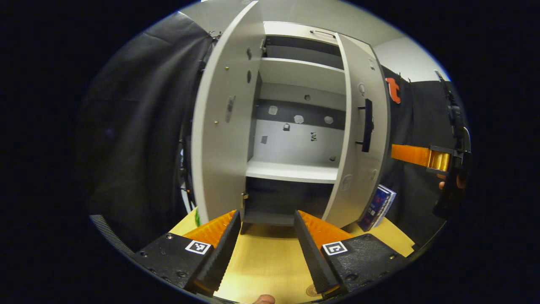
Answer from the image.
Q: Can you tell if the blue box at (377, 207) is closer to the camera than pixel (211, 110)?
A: No.
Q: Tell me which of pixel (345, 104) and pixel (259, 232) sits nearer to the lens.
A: pixel (259, 232)
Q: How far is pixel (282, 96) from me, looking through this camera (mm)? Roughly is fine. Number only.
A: 627
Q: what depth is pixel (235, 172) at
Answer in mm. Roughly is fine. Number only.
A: 278
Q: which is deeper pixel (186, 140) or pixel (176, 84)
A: pixel (186, 140)
